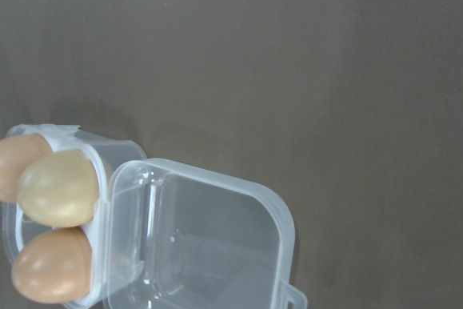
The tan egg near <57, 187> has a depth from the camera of 0.19 m.
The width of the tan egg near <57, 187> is 0.04 m.
